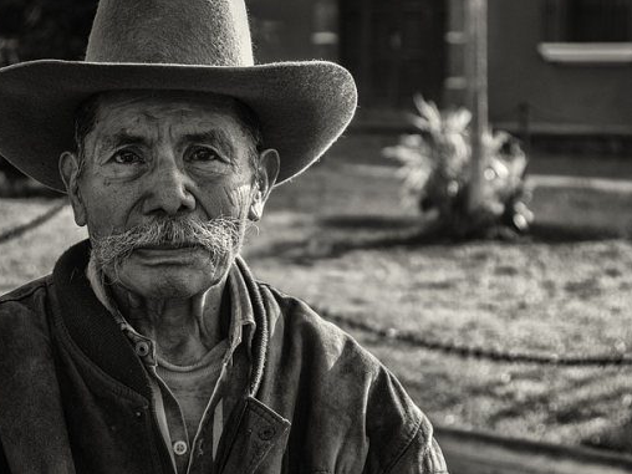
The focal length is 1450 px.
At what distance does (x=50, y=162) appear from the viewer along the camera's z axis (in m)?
2.72

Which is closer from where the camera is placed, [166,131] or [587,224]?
[166,131]

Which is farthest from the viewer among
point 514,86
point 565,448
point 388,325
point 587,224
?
point 514,86

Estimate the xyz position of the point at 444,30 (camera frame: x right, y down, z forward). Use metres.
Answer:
(1.74, -2.79, 19.61)

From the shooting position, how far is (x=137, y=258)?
241cm

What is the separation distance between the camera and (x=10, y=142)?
2.64 metres

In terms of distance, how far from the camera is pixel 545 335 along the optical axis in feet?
23.6

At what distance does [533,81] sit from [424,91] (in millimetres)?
1785

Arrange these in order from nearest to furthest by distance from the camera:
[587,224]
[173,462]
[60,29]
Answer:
[173,462] → [587,224] → [60,29]

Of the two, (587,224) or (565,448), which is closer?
(565,448)

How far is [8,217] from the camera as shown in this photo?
37.2 ft

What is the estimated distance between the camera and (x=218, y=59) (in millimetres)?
2436

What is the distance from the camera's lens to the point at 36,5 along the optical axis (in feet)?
43.9

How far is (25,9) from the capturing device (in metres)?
13.5

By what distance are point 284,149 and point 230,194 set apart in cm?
29

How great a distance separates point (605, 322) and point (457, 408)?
2091 millimetres

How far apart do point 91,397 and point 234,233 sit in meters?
0.37

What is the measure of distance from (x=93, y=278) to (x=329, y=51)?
58.7 ft

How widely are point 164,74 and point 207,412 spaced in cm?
58

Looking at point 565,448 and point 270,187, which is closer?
point 270,187

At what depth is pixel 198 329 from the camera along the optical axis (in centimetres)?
256

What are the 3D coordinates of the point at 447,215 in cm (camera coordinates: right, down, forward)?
(96, -15, 1062)

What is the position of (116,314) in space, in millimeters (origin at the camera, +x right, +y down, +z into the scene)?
(-344, 133, 2502)
